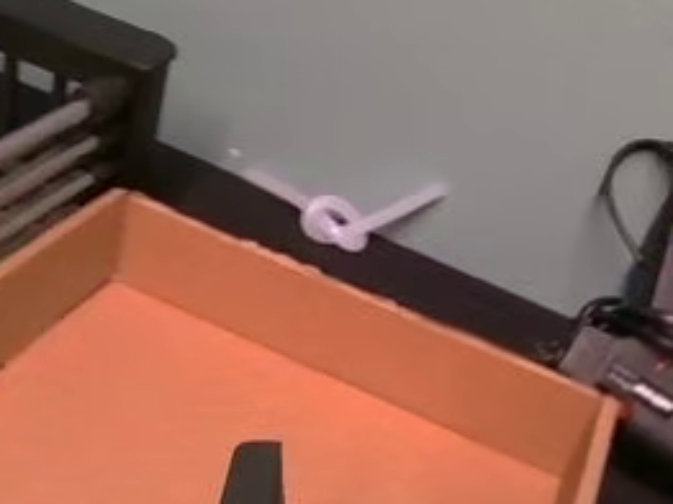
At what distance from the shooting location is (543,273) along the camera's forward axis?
0.45m

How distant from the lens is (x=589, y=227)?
0.43m

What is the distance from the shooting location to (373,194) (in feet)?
1.56

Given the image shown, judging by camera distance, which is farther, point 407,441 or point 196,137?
point 196,137

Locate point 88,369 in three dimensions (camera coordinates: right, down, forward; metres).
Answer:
(-0.085, 0.040, 0.368)

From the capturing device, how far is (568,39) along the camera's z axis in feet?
1.30

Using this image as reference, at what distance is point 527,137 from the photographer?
0.42 metres

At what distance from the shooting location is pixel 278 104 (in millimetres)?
478

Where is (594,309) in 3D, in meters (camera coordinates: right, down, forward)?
(0.100, 0.022, 0.385)

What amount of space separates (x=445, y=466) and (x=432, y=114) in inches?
6.23

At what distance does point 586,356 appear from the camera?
36.5cm

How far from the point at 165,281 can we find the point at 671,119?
0.686 feet

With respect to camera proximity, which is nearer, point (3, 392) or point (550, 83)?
point (3, 392)

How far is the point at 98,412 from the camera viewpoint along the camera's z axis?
35.1 centimetres

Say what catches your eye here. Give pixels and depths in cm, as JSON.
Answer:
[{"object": "brown box", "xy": [91, 492], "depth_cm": 32.2}]

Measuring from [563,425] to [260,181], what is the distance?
20.7 centimetres

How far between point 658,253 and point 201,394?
0.18 m
